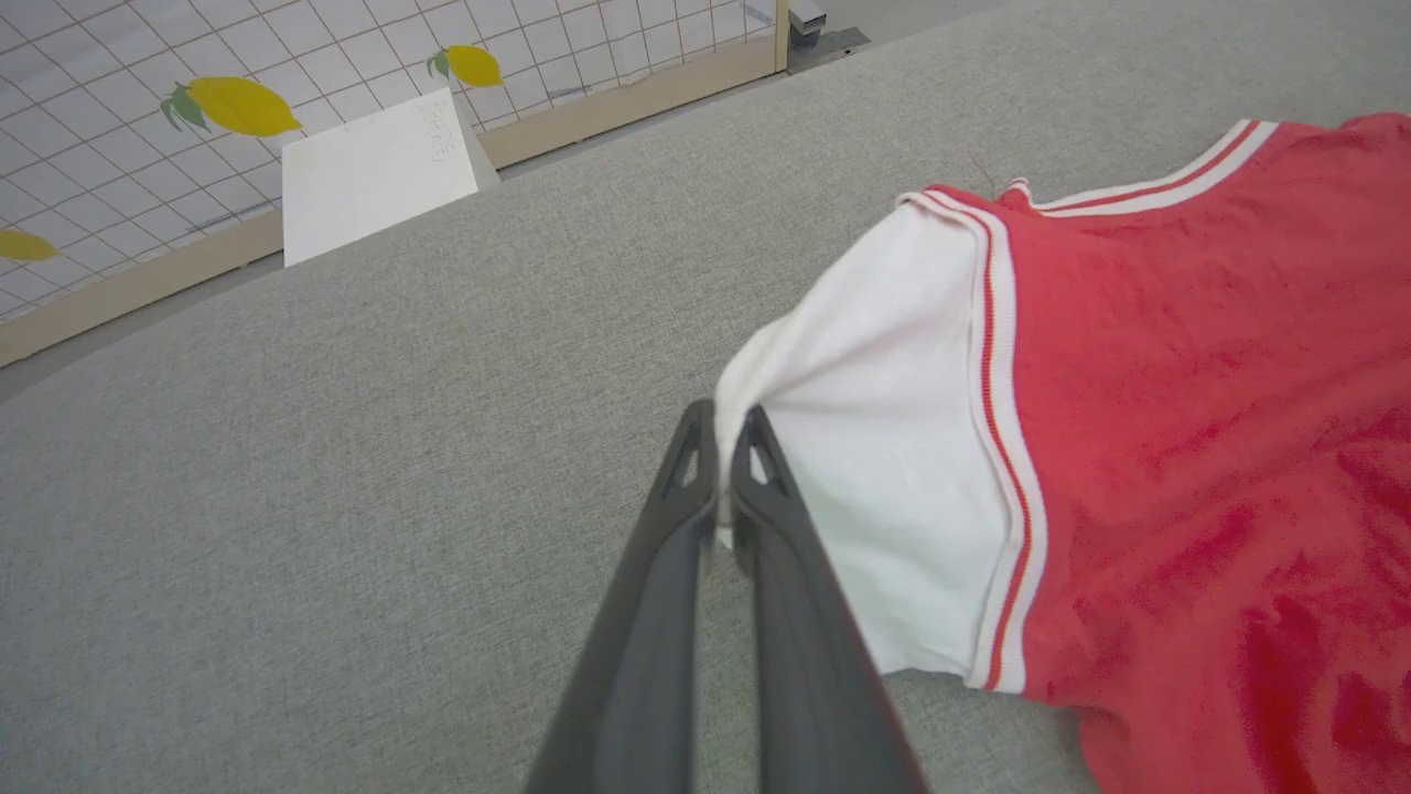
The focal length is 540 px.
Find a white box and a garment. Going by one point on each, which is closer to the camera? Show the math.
White box: at (394, 163), depth ≈ 60.6 cm
Garment: at (1080, 384), depth ≈ 17.9 cm
Depths: 17.9 < 60.6
Closer to the camera: garment
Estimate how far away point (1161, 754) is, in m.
0.140
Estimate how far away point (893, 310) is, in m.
0.146
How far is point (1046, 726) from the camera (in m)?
0.152
